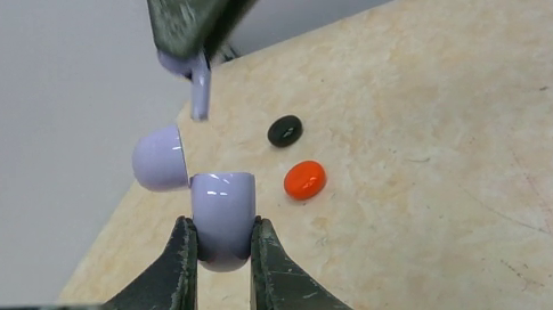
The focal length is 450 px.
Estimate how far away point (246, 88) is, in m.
0.79
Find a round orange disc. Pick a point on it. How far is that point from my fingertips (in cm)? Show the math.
Where the fingertips would meet: at (229, 231), depth ≈ 14.9 cm
Round orange disc: at (306, 179), depth ≈ 48.9 cm
Ahead = object depth - fingertip depth = 48.9 - 14.9 = 34.0 cm
Right of the fingertips ≈ 8.6 cm
Down from the fingertips ≈ -1.3 cm
Straight-line distance = √(ahead² + right² + down²) = √(34.0² + 8.6² + (-1.3)²) = 35.1 cm
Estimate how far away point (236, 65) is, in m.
0.89
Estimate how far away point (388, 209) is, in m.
0.42
